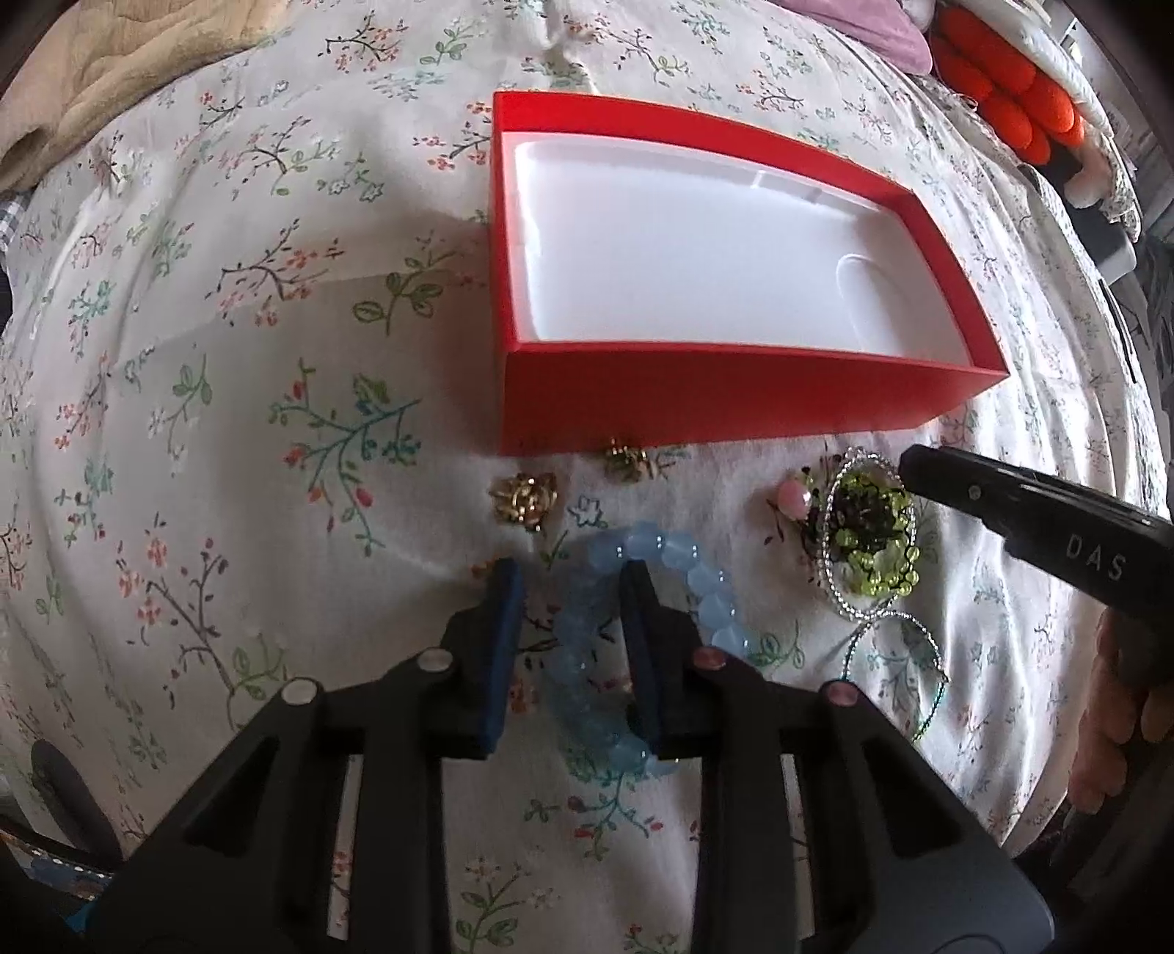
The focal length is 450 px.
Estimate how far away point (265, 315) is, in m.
0.117
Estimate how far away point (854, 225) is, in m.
0.133
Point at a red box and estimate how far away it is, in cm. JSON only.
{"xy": [569, 395], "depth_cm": 9.1}
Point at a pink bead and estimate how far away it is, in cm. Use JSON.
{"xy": [792, 498], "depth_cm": 13.2}
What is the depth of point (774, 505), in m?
0.135
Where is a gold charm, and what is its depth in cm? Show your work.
Pixel: (523, 498)
Edges: (495, 503), (555, 502)
Size in pixels = √((555 − 495)² + (503 − 502)²) = 60 px
Actual size ≈ 1.6 cm
Distance = focal length × actual size / size in pixels = 450 × 1.6 / 60 = 12.0 cm
